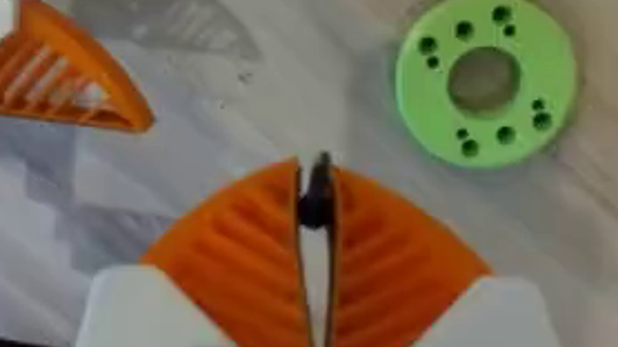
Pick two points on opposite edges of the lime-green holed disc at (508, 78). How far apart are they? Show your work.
Physical size: about 8.8 cm
Opposite edges: (396, 78), (576, 78)
Size in pixels = 576 - 396 = 180 px
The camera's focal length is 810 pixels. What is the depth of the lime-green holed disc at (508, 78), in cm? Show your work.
Depth = focal length * physical size / size in pixels = 810 * 8.8 / 180 = 39.6 cm
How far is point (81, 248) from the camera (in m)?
0.483
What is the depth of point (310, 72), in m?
0.433
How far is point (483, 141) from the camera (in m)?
0.414
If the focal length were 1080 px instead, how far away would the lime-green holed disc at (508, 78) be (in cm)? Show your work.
Depth = focal length * physical size / size in pixels = 1080 * 8.8 / 180 = 52.8 cm
